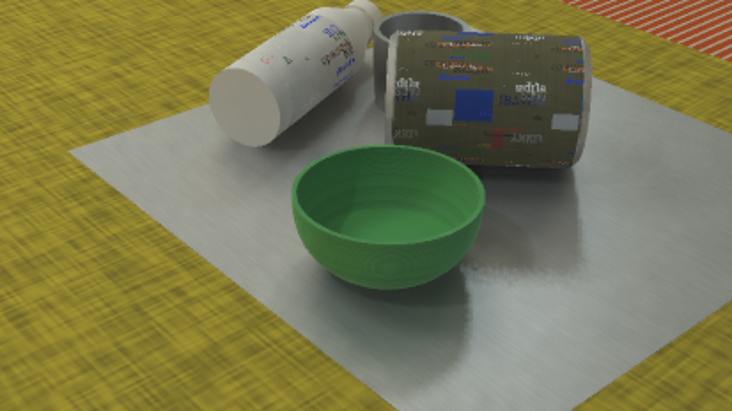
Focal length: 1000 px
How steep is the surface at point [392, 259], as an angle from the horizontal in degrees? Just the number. 85
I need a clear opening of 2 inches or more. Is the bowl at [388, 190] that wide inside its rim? yes
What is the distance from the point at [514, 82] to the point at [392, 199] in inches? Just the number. 4
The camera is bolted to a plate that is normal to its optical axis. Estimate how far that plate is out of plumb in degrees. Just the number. 32
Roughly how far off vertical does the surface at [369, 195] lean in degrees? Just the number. 32
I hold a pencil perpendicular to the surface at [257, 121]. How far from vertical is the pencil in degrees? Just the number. 90
